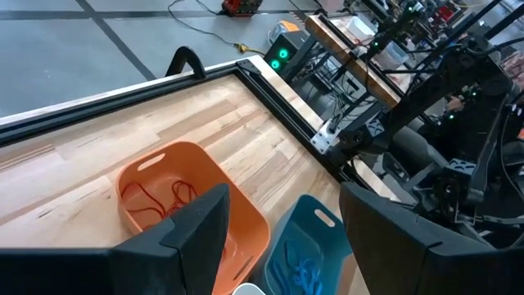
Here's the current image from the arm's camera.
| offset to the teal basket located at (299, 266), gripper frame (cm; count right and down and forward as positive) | 5.4, 31.1, 28.5 |
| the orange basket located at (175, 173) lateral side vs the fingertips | left |
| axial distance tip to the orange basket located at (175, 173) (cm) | 30.7 |
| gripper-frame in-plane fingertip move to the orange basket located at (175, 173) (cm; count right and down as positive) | -15.9, 13.3 |
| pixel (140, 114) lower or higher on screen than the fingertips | higher |
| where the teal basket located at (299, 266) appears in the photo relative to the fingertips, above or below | below |
